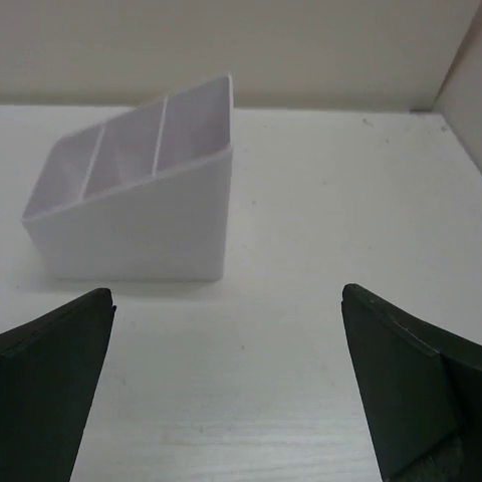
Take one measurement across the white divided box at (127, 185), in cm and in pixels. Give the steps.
Physical size ~ 13.2 cm
Edges: (127, 112), (127, 279)
Size in the image = 279 - 112 = 167 px
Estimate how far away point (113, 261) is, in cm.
31.4
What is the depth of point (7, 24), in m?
0.427
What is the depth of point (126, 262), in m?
0.315
